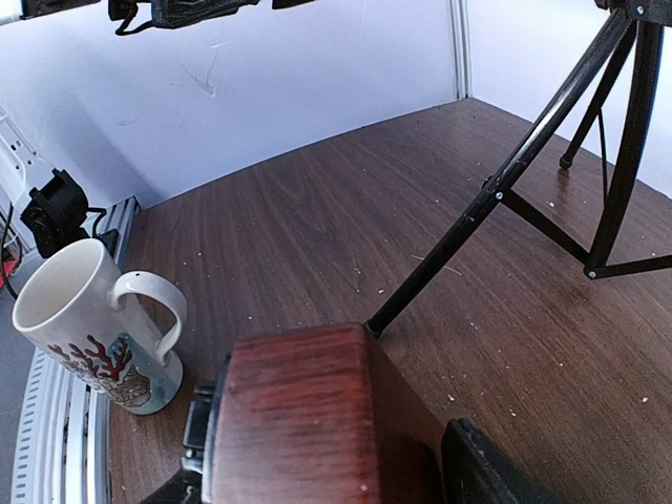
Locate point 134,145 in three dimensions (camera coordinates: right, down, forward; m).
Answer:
(-0.370, -0.186, 0.550)

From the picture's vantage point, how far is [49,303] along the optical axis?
21.6 cm

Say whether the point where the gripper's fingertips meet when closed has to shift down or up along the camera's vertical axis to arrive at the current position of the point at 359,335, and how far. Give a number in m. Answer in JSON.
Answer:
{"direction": "up", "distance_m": 0.039}

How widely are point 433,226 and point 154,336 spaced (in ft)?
0.971

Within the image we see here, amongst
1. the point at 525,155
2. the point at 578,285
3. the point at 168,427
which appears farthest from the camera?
the point at 578,285

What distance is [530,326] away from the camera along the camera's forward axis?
264 mm

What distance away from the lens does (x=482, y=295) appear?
0.978ft

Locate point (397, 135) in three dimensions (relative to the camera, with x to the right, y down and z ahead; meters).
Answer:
(0.094, -0.188, 0.569)

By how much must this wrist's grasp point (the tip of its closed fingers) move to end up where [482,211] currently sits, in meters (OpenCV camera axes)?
(0.084, -0.078, 0.113)

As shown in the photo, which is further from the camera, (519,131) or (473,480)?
(519,131)

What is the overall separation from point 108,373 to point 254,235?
250mm

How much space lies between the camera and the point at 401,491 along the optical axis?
0.053 meters

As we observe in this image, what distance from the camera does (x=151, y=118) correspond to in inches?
21.10

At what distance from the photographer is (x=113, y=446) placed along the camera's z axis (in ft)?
0.774

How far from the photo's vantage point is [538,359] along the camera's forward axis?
239 mm

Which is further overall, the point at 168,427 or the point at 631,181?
the point at 168,427

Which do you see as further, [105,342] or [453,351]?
[453,351]

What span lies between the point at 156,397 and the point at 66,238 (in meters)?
0.255

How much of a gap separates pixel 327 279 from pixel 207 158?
40.7 cm

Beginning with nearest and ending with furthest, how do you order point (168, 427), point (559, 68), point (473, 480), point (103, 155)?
1. point (473, 480)
2. point (168, 427)
3. point (559, 68)
4. point (103, 155)

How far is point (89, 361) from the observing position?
0.197m

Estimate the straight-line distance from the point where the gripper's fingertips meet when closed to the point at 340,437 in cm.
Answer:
5.4

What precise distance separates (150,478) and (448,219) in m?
0.384

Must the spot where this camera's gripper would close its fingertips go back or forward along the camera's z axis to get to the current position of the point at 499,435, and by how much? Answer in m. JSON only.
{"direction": "forward", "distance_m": 0.113}

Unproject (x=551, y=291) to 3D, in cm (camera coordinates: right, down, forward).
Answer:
(19.1, 3.8, 28.4)

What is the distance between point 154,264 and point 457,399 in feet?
1.281

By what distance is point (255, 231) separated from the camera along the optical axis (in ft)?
1.422
